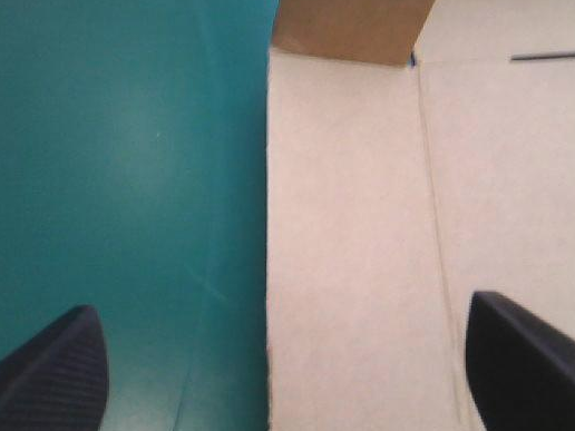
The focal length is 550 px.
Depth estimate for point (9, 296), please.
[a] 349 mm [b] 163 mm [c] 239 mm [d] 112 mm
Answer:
[a] 349 mm
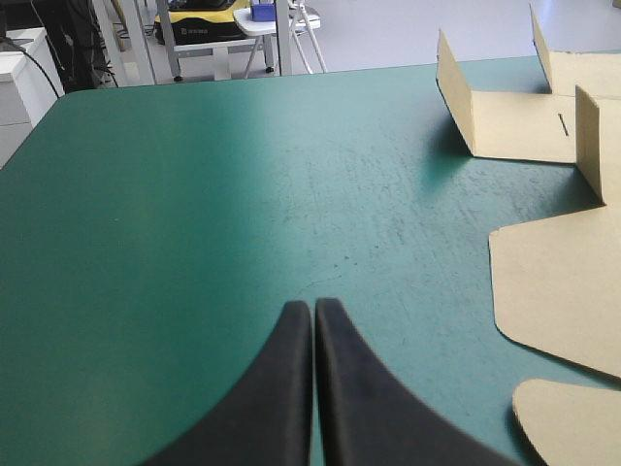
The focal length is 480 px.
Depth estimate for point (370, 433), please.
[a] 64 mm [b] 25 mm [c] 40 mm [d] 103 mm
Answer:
[a] 64 mm
